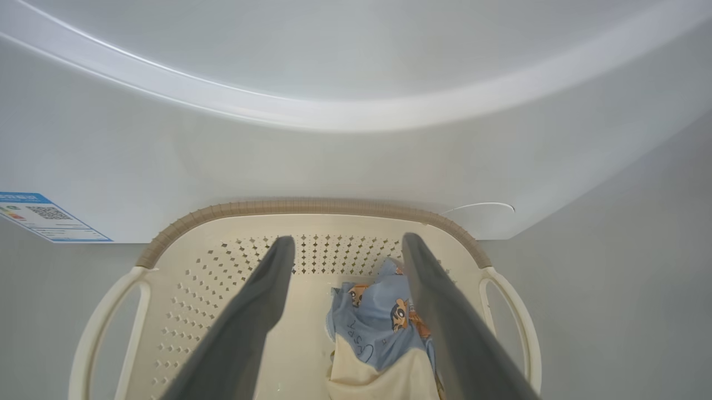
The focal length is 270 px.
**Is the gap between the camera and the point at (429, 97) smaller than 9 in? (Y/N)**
Y.

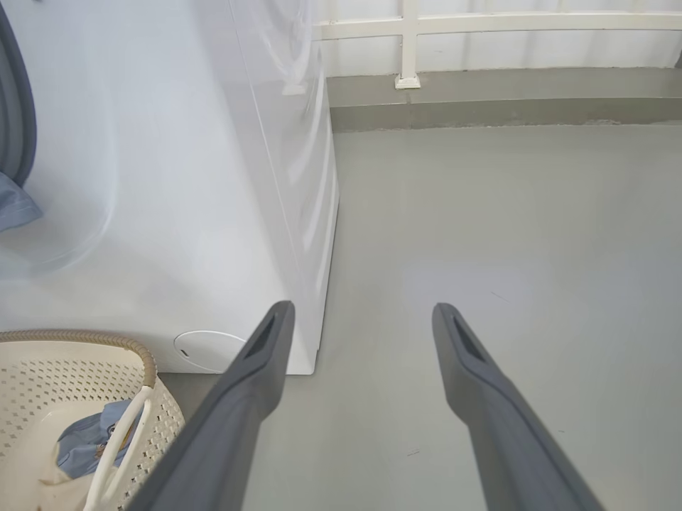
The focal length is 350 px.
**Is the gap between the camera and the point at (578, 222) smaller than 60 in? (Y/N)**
Y.

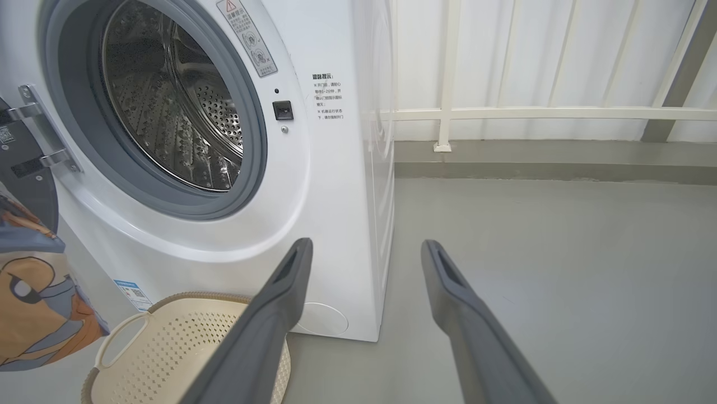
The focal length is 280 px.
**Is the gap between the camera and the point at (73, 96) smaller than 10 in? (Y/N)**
N.

